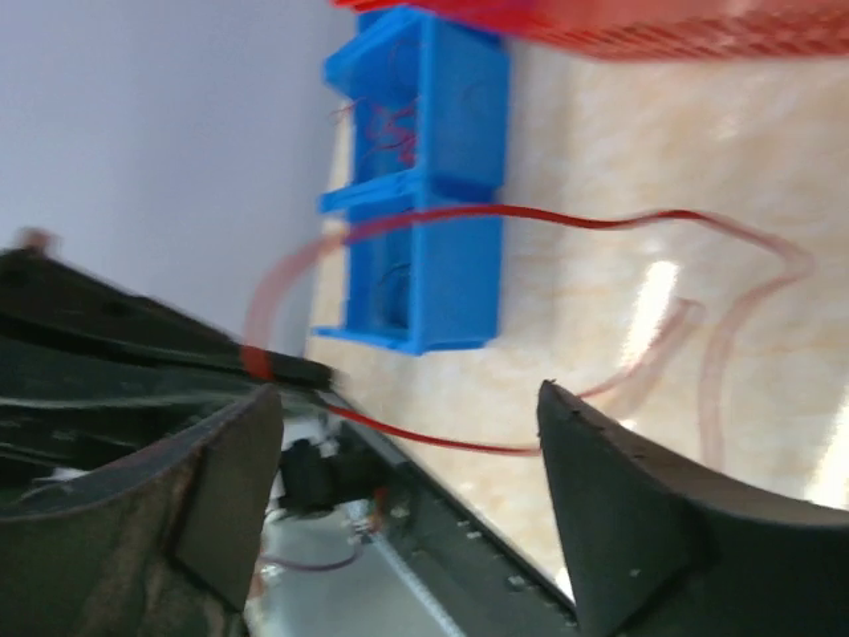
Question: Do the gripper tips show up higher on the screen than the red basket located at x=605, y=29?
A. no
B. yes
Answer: A.

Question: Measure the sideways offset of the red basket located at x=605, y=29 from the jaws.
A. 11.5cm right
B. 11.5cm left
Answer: A.

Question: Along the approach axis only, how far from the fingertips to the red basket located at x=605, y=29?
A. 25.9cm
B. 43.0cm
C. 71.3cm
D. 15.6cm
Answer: A.

